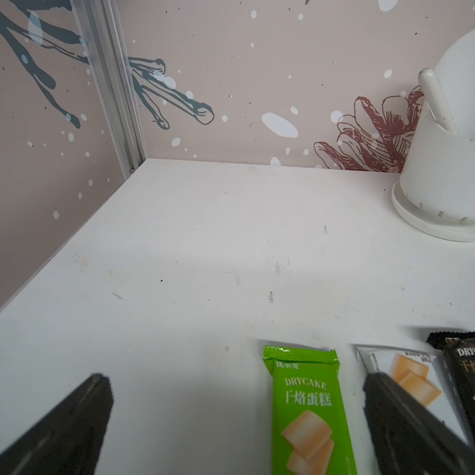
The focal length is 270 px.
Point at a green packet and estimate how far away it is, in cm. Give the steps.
Location: (310, 428)
Endpoints: (272, 413), (343, 408)
Apparent span = sqrt((343 - 272)**2 + (413 - 408)**2) = 71 px
Physical span ~ 4.5 cm
Distance = focal length * physical span / apparent span = 270 * 4.5 / 71 = 17.1 cm
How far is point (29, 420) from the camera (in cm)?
17.8
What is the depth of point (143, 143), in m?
0.49
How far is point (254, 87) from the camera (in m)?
0.42
